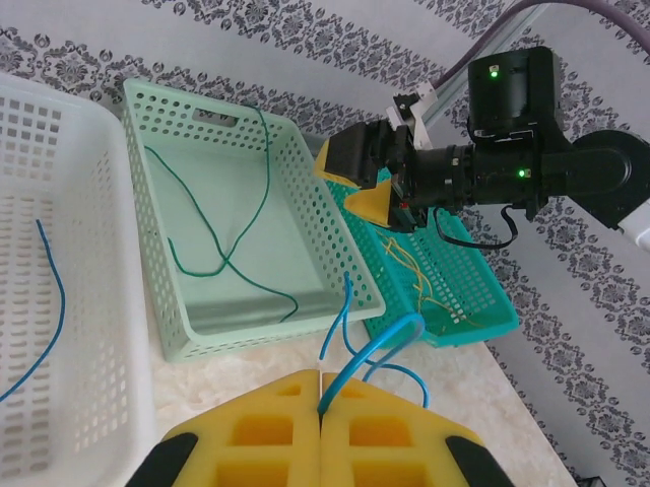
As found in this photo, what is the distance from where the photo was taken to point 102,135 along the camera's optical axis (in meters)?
0.377

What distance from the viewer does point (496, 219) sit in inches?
30.19

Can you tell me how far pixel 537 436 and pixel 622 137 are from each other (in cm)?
55.8

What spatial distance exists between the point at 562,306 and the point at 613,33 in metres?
0.446

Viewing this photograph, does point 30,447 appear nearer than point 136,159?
Yes

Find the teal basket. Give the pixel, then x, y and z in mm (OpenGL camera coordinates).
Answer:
(477, 304), at (264, -96, -658)

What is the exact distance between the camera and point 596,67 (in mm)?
633

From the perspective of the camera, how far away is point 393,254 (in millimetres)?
698

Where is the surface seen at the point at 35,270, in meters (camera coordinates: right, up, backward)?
(-0.257, -0.021, -0.358)

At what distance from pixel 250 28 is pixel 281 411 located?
52.8 cm

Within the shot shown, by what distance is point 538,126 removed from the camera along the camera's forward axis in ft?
1.022

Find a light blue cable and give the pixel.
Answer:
(378, 343)

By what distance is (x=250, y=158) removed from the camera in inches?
25.01

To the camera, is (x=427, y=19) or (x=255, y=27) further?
(x=427, y=19)

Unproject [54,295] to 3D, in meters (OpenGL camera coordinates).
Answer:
(-0.237, -0.044, -0.355)

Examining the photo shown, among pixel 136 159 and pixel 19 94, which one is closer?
pixel 19 94

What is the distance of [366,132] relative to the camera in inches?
14.28

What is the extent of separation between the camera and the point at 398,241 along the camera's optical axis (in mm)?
745

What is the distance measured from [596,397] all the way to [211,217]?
0.696 meters
